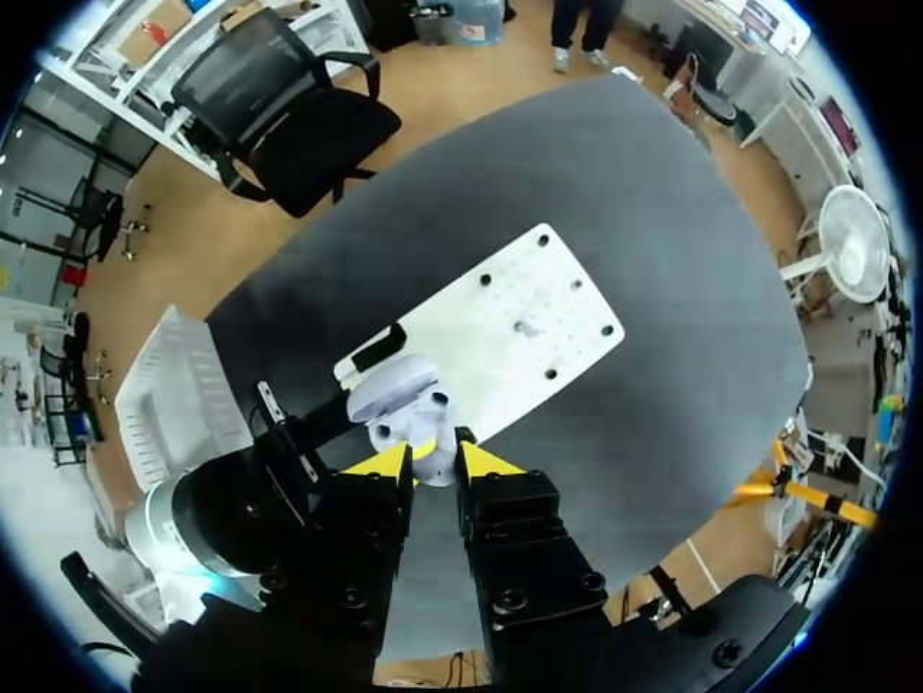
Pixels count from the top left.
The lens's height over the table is 327 mm.
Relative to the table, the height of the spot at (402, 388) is 193 mm.
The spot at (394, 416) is 184 mm above the table.
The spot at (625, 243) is 0 mm above the table.
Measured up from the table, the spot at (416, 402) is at 184 mm.
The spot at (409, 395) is 187 mm above the table.
